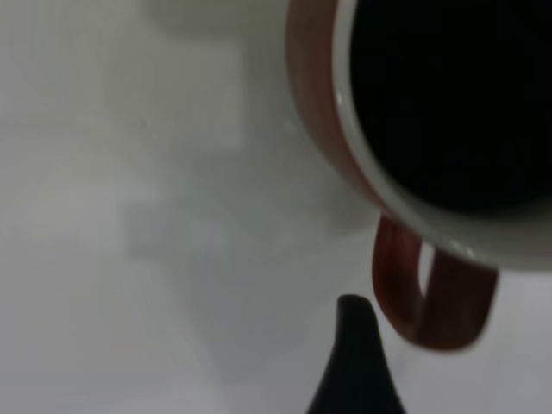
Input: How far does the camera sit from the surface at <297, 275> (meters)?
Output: roughly 0.214 m
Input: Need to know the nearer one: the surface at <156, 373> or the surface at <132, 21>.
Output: the surface at <132, 21>
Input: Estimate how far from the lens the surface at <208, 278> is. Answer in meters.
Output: roughly 0.214 m
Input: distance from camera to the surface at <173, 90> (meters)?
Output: roughly 0.193 m
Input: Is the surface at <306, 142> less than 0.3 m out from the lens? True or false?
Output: true
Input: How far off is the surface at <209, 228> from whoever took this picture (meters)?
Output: roughly 0.208 m
